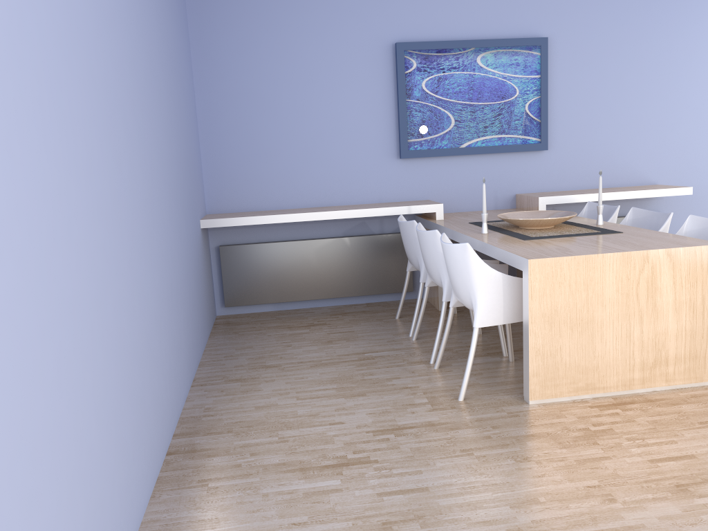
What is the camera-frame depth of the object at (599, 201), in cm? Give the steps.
Edges: (600, 170), (599, 224)
True size parallel to the image plane ≈ 34.4 cm
Size in the image = √((600 - 599)² + (224 - 170)²) = 54 px
Focal length ≈ 610 px
Distance from the camera = focal length × true size / size in the image = 610 × 34.4 / 54 = 388.6 cm
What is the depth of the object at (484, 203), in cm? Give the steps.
Edges: (484, 178), (484, 233)
True size parallel to the image plane ≈ 34.2 cm
Size in the image = 233 - 178 = 55 px
Distance from the camera = focal length × true size / size in the image = 610 × 34.2 / 55 = 379.3 cm
